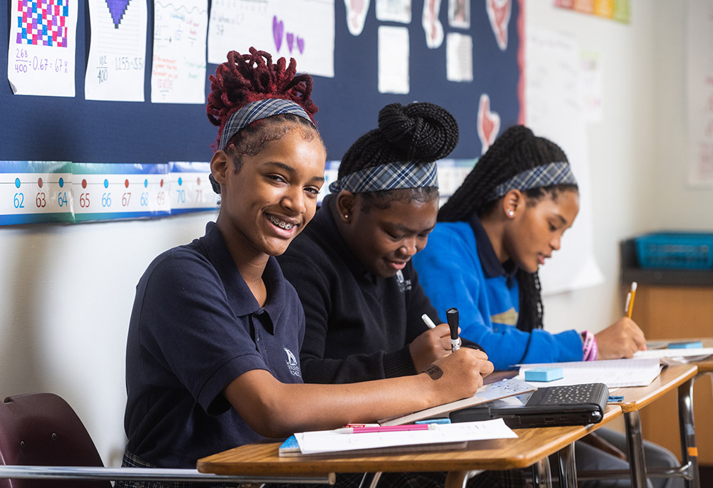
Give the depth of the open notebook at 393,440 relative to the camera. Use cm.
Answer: 167.2 cm or so.
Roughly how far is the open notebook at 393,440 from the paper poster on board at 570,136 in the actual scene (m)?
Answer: About 2.185 m.
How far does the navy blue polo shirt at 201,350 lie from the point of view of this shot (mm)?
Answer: About 1790 mm.
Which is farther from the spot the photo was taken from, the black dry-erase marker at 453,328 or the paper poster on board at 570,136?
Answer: It would be the paper poster on board.
